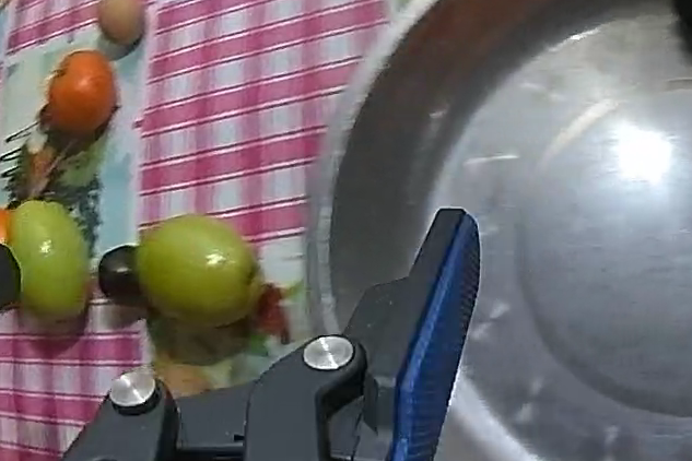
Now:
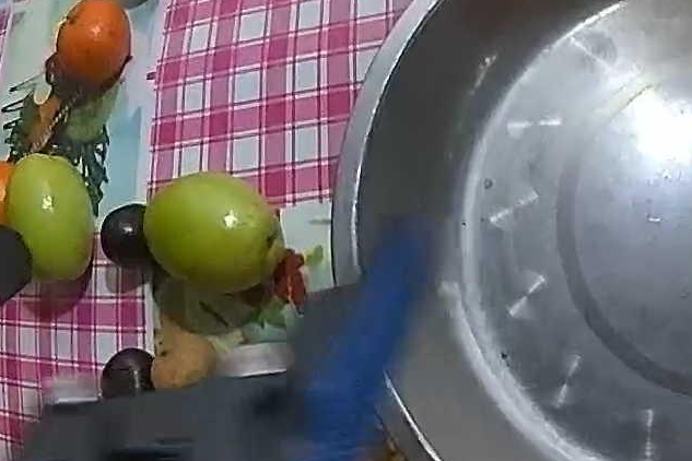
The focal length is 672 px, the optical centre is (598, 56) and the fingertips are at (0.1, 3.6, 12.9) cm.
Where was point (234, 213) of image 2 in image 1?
[217, 252]
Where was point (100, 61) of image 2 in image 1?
[89, 111]
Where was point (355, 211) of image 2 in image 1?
[327, 247]
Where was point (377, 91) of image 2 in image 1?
[343, 133]
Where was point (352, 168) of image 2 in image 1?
[323, 207]
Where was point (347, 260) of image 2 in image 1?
[321, 293]
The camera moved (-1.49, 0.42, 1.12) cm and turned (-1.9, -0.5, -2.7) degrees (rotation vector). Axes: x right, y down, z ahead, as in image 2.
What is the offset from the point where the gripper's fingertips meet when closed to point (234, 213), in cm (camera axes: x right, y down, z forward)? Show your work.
Match in image 1: (217, 252)
Lens distortion: too large to triangulate
Depth ≈ 17.8 cm
Right of the camera ≈ -11.0 cm
Down from the camera ≈ 4.8 cm
Offset = (right, down, depth) - fingertips = (-11.0, 4.8, 17.8) - (0.1, 3.6, 12.9) = (-11.1, 1.2, 4.9) cm
Is that point where the fingertips would close? no
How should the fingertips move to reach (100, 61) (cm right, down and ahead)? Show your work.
Match in image 1: (89, 111)
Lens distortion: too large to triangulate
Depth ≈ 21.9 cm
Right of the camera ≈ -20.4 cm
Down from the camera ≈ 0.2 cm
Offset = (right, down, depth) - fingertips = (-20.4, 0.2, 21.9) - (0.1, 3.6, 12.9) = (-20.5, -3.4, 9.0) cm
Is that point where the fingertips would close? no
